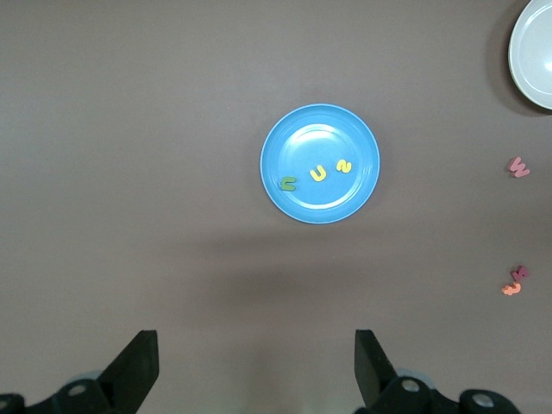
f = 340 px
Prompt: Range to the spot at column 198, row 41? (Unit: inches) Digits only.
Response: 21.3

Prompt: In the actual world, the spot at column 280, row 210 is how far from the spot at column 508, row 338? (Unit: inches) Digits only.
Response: 19.5

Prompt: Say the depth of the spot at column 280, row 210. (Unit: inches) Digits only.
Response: 23.1

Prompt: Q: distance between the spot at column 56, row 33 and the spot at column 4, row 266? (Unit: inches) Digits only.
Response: 16.7

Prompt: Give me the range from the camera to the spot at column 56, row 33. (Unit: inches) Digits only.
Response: 21.3

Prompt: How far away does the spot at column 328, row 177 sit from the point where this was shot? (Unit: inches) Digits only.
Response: 22.5

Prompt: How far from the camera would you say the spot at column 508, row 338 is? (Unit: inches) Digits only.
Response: 24.6

